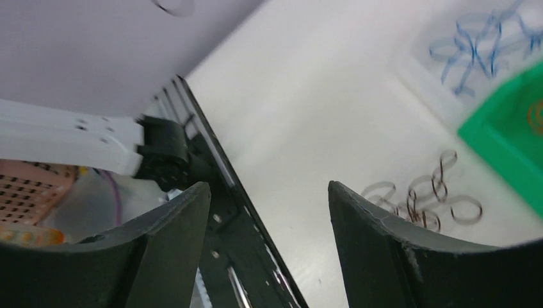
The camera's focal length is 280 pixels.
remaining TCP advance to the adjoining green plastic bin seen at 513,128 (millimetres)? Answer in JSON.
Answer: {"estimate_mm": 125}
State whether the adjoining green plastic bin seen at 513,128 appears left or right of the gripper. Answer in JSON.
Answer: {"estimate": "right"}
